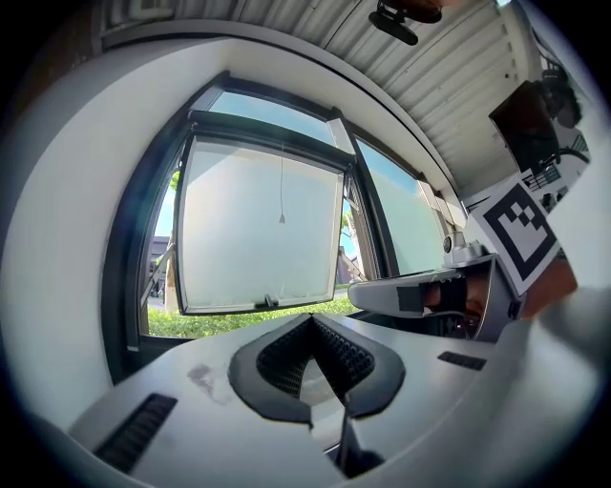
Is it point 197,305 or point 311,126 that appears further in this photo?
point 311,126

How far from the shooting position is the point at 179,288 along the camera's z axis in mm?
474

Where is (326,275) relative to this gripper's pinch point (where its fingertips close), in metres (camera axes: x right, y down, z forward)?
(0.102, 0.147, 0.742)

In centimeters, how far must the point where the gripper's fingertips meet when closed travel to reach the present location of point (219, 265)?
62.4

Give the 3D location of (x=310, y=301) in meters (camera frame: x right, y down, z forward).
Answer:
(0.011, 0.332, 0.776)

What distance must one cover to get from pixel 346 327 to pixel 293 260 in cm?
67.2

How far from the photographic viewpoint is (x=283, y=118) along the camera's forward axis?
2.515 ft

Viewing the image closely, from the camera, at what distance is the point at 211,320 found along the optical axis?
0.91m

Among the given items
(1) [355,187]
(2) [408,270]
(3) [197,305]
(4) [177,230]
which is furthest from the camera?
(2) [408,270]

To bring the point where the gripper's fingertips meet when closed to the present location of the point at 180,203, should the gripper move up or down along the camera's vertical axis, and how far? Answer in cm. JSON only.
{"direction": "up", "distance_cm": 21.5}

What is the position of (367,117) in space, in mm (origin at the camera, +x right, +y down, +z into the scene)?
(549, -1183, 1051)

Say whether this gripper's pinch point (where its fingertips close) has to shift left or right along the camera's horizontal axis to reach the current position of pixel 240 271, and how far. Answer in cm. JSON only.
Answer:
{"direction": "left", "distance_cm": 32.5}

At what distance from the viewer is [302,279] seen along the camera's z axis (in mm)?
776

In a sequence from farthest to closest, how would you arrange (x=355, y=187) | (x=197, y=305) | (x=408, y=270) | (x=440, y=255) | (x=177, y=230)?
(x=440, y=255) → (x=408, y=270) → (x=355, y=187) → (x=197, y=305) → (x=177, y=230)

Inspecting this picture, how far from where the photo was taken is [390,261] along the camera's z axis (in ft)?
1.89

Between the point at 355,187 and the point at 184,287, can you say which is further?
the point at 355,187

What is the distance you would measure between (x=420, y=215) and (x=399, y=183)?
0.41 meters

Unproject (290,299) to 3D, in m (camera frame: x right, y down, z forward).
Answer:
(-0.097, 0.308, 0.744)

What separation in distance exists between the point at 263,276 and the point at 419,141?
2.21m

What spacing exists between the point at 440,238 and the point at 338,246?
1688mm

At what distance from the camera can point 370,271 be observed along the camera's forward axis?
2.038 ft

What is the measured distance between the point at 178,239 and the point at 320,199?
711 mm

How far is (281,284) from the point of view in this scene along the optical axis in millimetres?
721

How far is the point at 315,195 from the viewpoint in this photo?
76.9 centimetres

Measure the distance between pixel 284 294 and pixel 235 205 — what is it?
1.653 feet

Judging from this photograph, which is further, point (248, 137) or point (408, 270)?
point (408, 270)

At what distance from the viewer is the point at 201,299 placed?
1.793 ft
